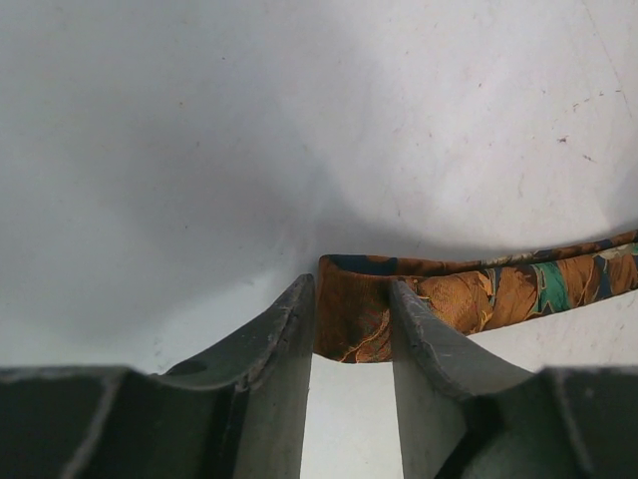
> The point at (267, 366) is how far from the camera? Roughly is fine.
approx. 0.08 m
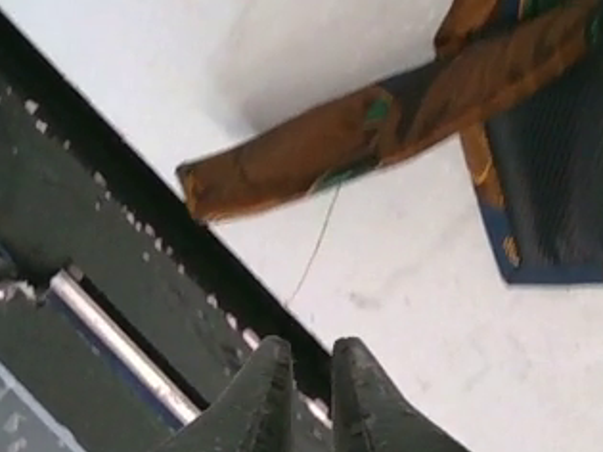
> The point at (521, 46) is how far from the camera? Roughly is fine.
approx. 0.15 m
